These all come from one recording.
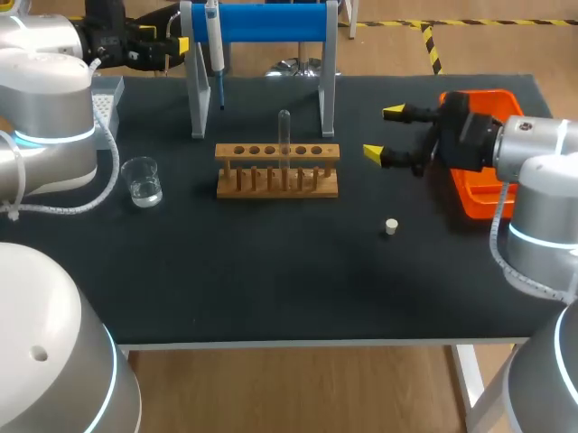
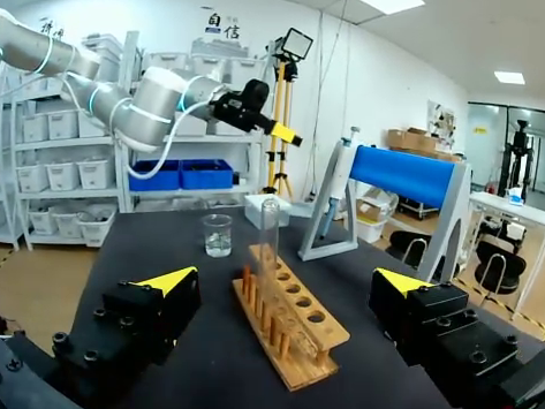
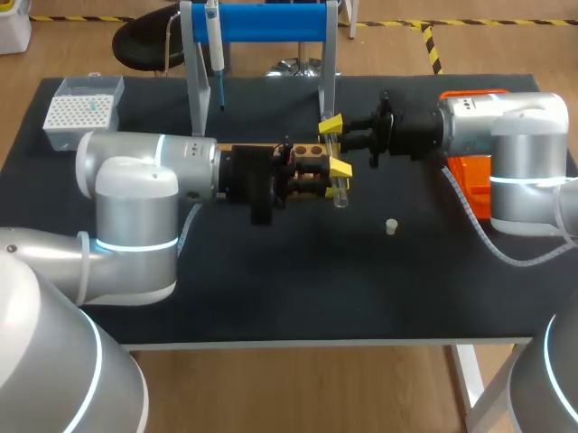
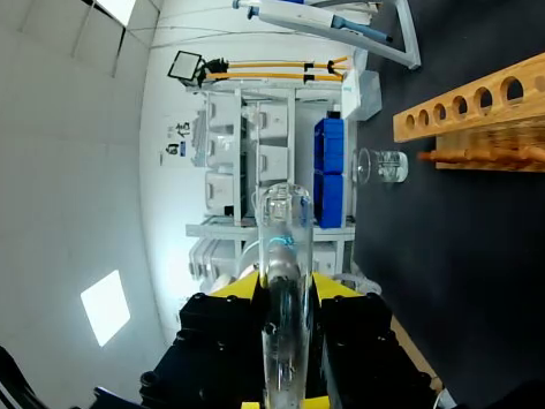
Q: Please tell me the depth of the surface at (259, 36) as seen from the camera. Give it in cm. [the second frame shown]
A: 215 cm
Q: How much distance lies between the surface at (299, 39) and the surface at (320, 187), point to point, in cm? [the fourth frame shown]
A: 160 cm
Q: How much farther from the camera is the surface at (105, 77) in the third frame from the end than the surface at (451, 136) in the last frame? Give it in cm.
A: 118 cm
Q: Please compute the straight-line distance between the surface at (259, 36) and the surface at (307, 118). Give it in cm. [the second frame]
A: 109 cm
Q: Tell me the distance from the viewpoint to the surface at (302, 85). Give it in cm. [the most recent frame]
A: 170 cm
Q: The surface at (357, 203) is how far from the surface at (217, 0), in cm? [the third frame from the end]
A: 265 cm
